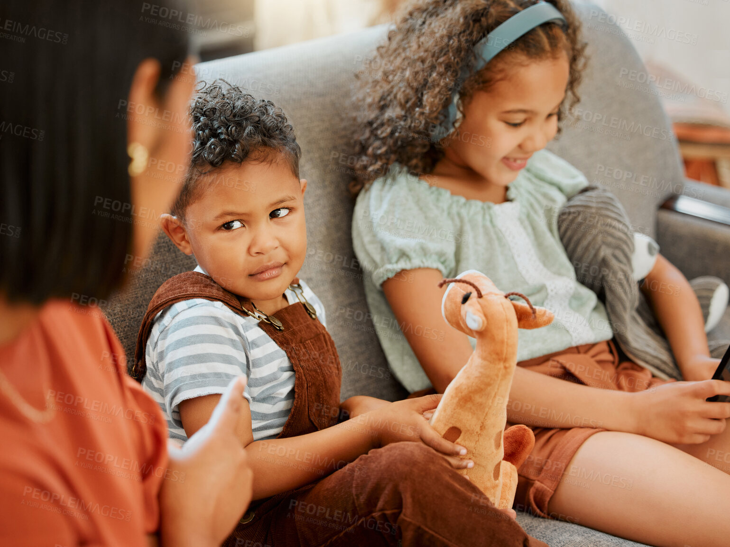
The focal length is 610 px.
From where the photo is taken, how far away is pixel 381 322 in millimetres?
1071

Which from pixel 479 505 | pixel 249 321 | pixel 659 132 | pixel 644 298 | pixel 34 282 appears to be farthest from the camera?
pixel 659 132

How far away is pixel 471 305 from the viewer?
66cm

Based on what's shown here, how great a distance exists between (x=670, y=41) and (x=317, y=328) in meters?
2.58

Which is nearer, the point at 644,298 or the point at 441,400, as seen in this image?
the point at 441,400

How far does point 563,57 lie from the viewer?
3.35 ft

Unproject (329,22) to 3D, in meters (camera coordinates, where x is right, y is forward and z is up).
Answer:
(-0.15, 2.56, 1.06)

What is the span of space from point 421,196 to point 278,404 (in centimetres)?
47

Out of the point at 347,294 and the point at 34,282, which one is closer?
the point at 34,282

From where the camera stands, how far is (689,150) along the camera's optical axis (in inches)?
106

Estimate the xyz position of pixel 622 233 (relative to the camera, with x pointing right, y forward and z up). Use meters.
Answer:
(0.49, 1.17, 0.08)

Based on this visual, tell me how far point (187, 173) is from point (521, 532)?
55 centimetres

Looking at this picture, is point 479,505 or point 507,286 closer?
point 479,505

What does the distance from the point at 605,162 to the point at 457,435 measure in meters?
1.03

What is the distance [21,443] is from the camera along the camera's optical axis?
43 cm

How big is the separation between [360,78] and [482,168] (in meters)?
0.29

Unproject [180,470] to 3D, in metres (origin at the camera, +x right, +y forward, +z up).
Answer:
(-0.16, 0.53, -0.17)

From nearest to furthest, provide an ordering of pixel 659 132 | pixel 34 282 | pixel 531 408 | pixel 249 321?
1. pixel 34 282
2. pixel 249 321
3. pixel 531 408
4. pixel 659 132

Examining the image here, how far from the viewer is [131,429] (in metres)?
0.53

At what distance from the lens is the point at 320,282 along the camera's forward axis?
3.37 feet

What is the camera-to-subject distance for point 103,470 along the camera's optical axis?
18.7 inches

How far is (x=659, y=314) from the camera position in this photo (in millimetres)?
1262

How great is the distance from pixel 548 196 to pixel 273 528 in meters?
0.83
